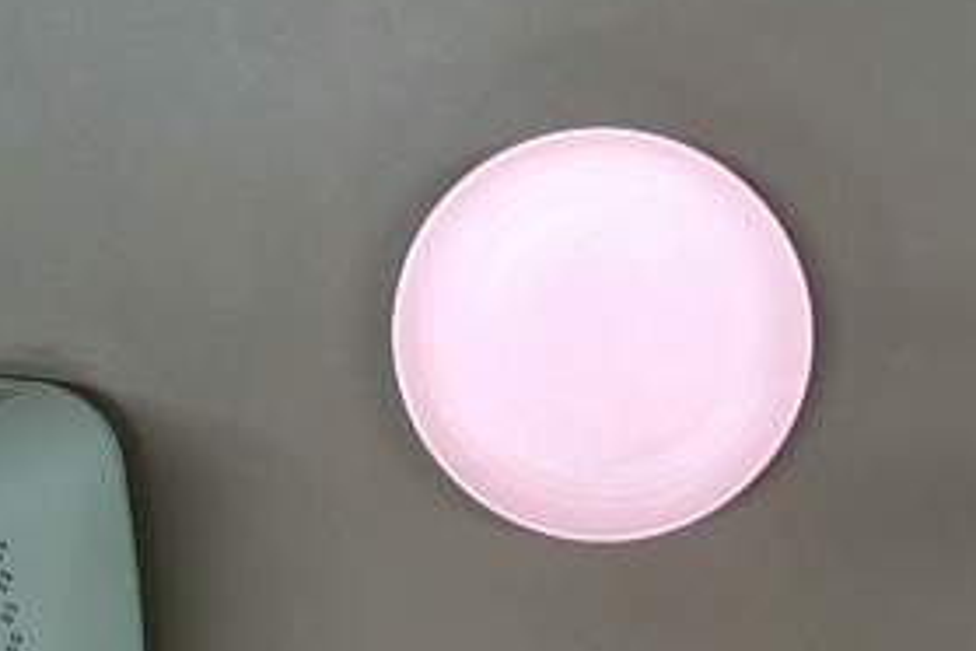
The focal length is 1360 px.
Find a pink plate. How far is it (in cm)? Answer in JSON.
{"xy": [599, 306], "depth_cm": 66.3}
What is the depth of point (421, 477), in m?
0.681
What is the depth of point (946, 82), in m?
0.649
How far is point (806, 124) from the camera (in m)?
0.653
